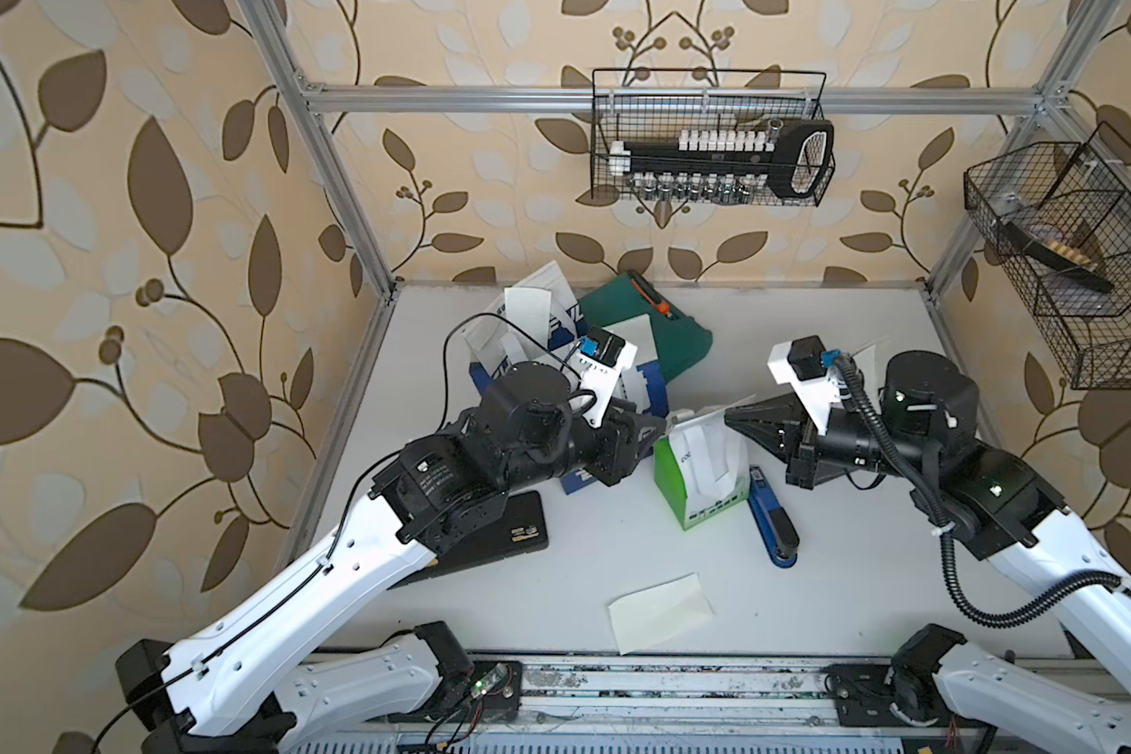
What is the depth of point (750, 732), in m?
0.73
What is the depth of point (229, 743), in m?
0.40
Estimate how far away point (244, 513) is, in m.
0.83
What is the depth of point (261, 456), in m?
0.87
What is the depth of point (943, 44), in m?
0.87
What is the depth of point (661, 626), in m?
0.80
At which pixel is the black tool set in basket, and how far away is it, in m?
(794, 157), 0.854 m
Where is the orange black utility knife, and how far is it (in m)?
(637, 279), 1.102 m
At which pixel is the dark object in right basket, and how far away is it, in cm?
(1015, 236), 77.4 cm
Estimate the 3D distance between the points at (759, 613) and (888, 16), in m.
0.88
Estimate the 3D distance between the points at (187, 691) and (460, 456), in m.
0.23
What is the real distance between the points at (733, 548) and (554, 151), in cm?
72.6
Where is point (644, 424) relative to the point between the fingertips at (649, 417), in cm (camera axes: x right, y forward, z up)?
-0.8, -6.7, 0.2
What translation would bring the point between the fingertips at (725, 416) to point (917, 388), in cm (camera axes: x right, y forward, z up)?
13.5, -14.6, 4.2
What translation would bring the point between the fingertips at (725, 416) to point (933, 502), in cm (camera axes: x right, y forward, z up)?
15.1, -13.9, -5.4
